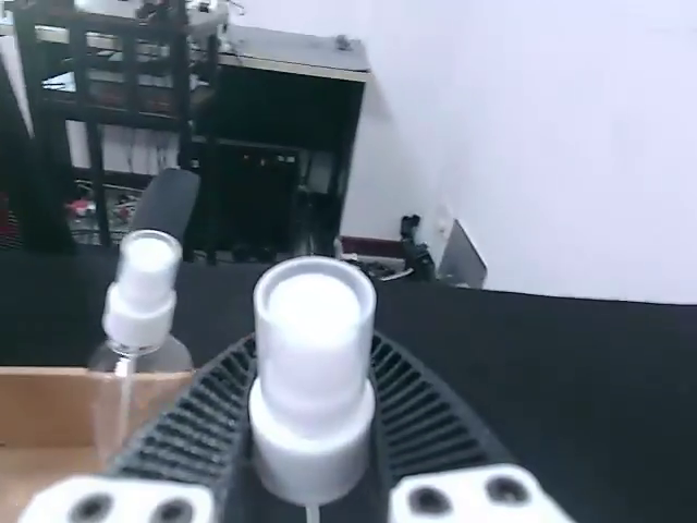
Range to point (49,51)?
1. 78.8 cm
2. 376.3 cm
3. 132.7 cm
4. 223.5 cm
3
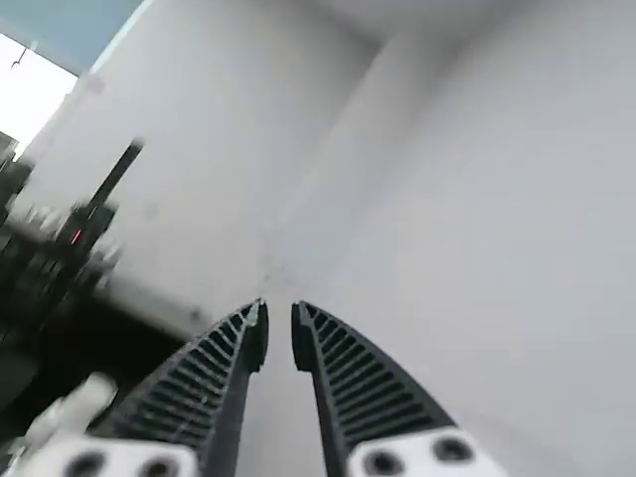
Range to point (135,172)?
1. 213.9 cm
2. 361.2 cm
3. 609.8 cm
1
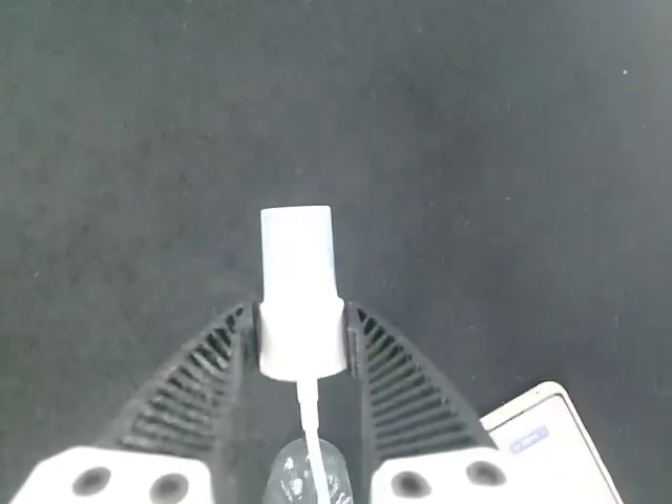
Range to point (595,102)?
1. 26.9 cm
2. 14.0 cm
1
